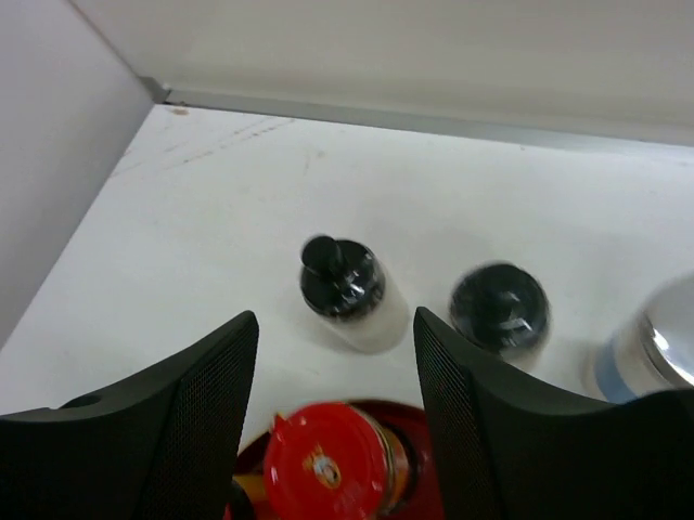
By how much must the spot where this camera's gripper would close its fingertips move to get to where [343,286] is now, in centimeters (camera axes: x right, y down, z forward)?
(0.1, -0.4, 13.2)

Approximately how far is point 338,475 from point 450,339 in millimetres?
138

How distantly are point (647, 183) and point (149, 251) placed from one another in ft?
1.700

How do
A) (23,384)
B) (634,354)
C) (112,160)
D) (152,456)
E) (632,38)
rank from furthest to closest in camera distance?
(112,160) > (23,384) > (632,38) > (634,354) > (152,456)

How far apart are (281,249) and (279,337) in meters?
0.094

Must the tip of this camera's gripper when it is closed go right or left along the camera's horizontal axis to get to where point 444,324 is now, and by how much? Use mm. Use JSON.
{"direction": "right", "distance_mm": 33}

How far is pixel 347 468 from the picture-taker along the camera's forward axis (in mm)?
214

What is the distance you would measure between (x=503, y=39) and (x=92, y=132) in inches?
22.45

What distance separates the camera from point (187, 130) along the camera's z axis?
0.571 m

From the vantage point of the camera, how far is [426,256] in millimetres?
399

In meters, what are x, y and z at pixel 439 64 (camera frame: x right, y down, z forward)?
(0.087, -0.192, 0.408)

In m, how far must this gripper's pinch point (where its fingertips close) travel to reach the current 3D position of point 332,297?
0.135

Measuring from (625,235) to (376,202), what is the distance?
8.79 inches

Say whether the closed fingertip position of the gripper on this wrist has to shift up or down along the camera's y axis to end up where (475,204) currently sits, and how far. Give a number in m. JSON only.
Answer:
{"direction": "up", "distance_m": 0.076}

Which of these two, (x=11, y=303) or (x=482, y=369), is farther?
(x=11, y=303)

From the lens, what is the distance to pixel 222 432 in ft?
0.359

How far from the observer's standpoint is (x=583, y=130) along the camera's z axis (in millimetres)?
406

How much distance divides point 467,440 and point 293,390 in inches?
12.64

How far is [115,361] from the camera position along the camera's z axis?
0.454 metres

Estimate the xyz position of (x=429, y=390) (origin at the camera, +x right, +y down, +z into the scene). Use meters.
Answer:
(0.023, 0.036, 0.121)

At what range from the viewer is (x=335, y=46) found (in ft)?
1.433

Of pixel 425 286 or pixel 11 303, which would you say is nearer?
pixel 425 286

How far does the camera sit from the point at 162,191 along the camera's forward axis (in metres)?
0.537

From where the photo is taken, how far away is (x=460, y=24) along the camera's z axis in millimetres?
357

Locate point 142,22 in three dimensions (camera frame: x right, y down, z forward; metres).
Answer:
(-0.257, -0.301, 0.525)

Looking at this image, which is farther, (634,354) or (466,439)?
(634,354)

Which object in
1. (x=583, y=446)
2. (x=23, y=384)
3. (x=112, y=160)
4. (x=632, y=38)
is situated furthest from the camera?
(x=112, y=160)
